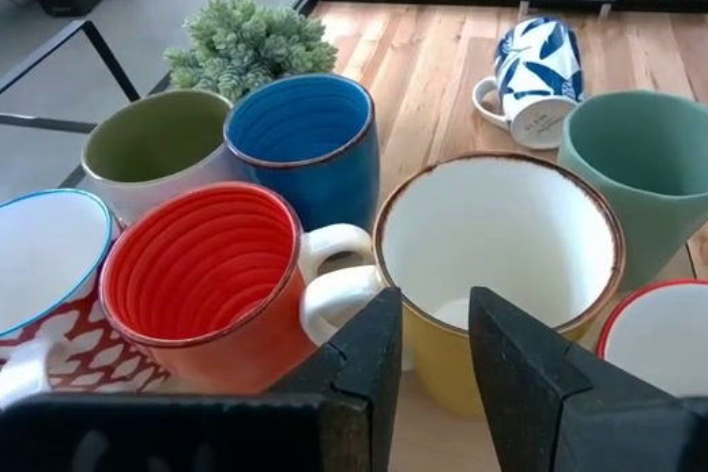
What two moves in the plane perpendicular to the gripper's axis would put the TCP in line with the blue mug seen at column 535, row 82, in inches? 4.3 in right / 1.8 in up
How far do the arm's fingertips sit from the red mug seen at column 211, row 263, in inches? 6.5 in
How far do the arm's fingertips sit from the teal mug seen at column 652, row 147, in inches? 8.7 in
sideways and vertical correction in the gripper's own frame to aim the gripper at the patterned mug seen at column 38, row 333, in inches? 6.3 in left / 1.8 in down
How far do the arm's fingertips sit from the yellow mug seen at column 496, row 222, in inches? 4.1 in
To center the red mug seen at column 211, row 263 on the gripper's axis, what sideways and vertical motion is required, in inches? 4.3 in left / 1.6 in down
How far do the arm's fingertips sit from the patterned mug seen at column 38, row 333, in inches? 7.0 in
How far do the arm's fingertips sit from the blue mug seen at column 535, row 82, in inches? 13.3 in
